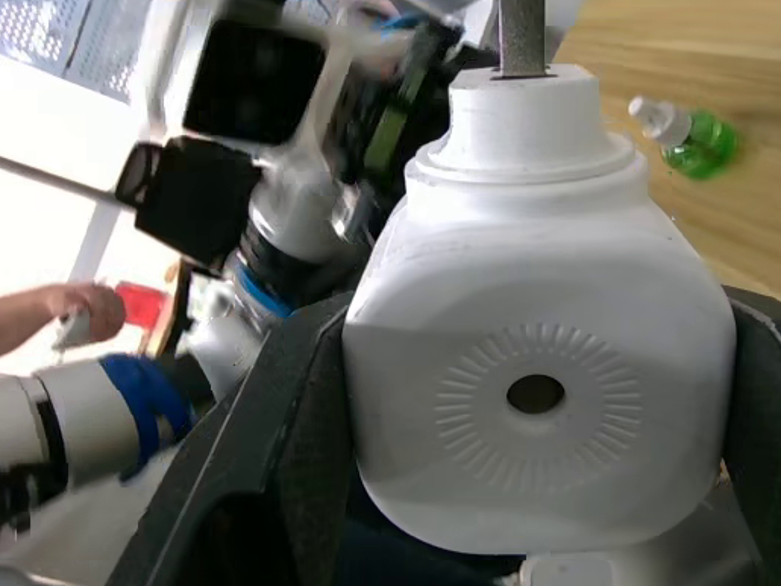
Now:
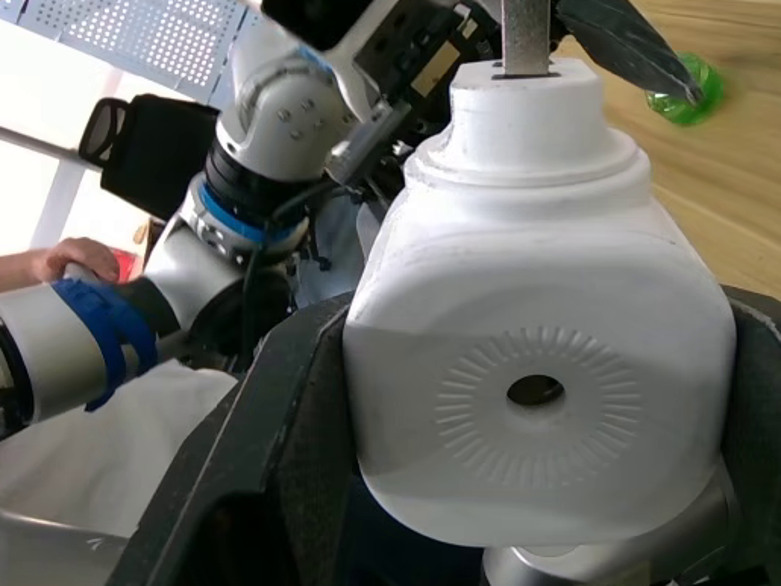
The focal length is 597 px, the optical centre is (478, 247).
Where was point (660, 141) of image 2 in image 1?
[676, 194]
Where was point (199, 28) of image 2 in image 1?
hidden
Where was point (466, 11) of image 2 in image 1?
hidden
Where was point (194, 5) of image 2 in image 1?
hidden
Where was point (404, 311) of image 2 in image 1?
moved
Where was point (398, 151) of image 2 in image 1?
hidden
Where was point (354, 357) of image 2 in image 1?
on the gripper
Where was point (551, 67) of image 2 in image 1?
on the gripper
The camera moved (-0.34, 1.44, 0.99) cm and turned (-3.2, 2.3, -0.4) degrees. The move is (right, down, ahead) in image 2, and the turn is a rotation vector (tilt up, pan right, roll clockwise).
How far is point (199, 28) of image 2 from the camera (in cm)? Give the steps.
In image 1: hidden, so can't triangulate
Depth by eye ≈ 118.5 cm
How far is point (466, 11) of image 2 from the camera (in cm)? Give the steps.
In image 1: hidden, so can't triangulate
Depth by eye ≈ 19.4 cm
